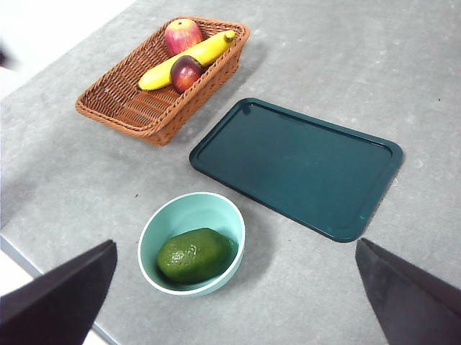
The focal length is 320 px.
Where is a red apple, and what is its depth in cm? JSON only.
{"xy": [181, 34], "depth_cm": 58.7}
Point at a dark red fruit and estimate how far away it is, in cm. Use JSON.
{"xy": [186, 70], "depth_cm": 53.4}
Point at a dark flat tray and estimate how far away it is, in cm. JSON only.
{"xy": [299, 165], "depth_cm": 44.5}
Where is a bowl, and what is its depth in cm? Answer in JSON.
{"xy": [184, 213], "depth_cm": 40.0}
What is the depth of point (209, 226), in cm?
40.6
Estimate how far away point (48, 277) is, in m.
0.092
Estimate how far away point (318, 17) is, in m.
0.664
